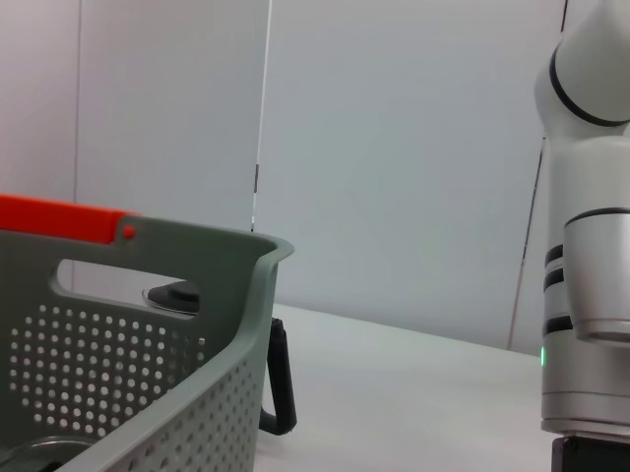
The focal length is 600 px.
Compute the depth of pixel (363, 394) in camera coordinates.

602 mm

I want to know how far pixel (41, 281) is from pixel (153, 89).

555 mm

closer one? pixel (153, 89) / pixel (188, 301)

Pixel (188, 301)

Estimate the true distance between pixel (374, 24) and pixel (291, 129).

178 mm

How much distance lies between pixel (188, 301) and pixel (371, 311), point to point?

435 mm

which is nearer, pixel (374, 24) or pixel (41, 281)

Pixel (41, 281)

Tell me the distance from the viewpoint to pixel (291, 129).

852 mm

